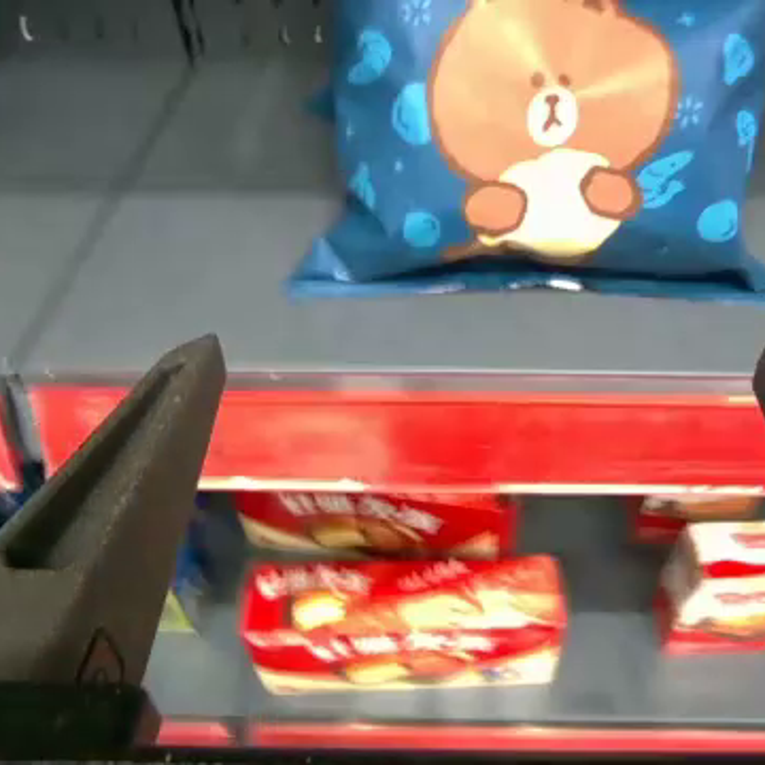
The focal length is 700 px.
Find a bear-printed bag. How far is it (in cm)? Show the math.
Pixel: (545, 126)
Edge pixels: (336, 150), (753, 150)
Size in pixels = 753 − 336 = 417 px
Physical size ≈ 17.7 cm
Distance from the camera = focal length × physical size / size in pixels = 700 × 17.7 / 417 = 29.7 cm
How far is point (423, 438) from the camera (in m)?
0.280
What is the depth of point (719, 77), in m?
0.277
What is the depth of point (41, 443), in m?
0.276
